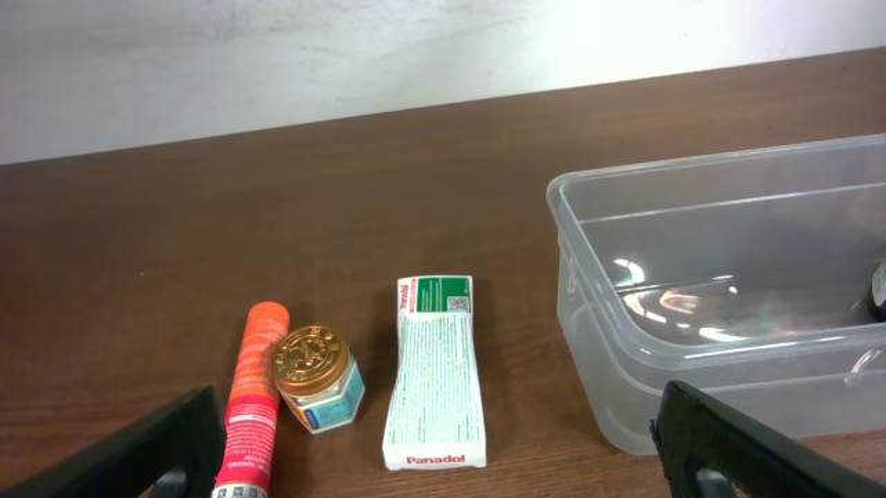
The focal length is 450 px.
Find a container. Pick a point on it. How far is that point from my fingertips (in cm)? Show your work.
Where the fingertips would meet: at (440, 409), depth ≈ 9.5 cm
Container: at (319, 379), depth ≈ 23.0 cm
Ahead = object depth - fingertip depth = 23.0 - 9.5 = 13.5 cm
Right of the fingertips ≈ -6.4 cm
Down from the fingertips ≈ 3.3 cm
Straight-line distance = sqrt(ahead^2 + right^2 + down^2) = sqrt(13.5^2 + (-6.4)^2 + 3.3^2) = 15.3 cm
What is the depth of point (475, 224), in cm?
39.2
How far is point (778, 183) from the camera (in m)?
0.27
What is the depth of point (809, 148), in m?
0.26
